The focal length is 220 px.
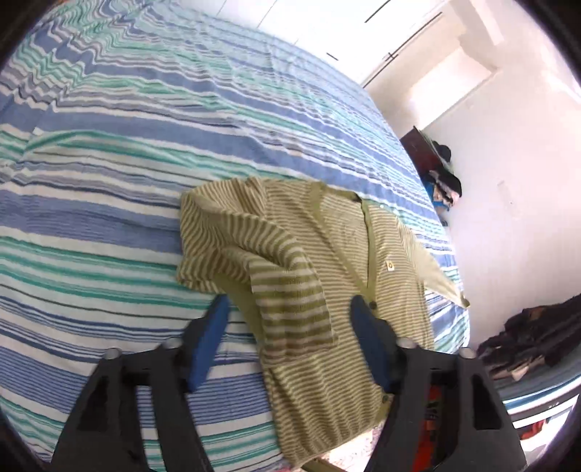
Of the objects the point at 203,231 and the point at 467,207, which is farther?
the point at 467,207

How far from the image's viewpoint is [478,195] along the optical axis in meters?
1.433

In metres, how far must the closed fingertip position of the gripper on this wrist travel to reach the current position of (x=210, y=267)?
0.135

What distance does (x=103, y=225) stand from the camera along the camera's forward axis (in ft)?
0.638

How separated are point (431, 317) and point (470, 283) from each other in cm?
169.2

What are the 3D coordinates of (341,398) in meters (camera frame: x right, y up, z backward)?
(0.073, -0.215, -0.244)

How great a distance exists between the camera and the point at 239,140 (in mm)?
375

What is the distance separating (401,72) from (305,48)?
1.336 metres

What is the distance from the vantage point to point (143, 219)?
0.228 m

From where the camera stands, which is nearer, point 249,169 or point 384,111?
point 249,169

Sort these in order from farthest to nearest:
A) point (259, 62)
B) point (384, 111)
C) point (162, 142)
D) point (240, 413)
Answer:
point (384, 111), point (259, 62), point (162, 142), point (240, 413)

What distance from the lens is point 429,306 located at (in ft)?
1.536

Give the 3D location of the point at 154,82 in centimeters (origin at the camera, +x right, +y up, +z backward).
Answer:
(-27.7, 32.9, -31.8)

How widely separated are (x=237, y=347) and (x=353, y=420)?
21.3 cm

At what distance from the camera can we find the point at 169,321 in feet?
0.640

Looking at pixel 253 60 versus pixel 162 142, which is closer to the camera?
pixel 162 142

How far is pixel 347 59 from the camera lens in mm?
1621

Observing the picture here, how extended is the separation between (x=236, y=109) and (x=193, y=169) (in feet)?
0.699

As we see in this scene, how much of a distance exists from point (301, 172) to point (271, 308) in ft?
0.990

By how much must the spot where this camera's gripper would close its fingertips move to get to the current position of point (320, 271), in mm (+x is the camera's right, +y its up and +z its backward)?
(50, -12, -205)

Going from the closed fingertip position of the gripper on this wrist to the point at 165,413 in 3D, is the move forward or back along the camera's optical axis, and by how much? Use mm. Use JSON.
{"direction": "back", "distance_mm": 87}

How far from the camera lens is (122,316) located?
170 millimetres

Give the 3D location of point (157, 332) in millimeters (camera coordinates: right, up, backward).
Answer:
(-131, -92, -183)

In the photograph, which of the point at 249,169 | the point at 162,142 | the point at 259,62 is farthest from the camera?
the point at 259,62

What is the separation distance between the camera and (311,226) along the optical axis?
36.8cm

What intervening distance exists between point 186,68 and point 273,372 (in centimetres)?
64.4

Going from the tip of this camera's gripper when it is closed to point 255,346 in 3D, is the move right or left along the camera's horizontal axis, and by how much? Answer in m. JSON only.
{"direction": "left", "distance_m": 0.035}
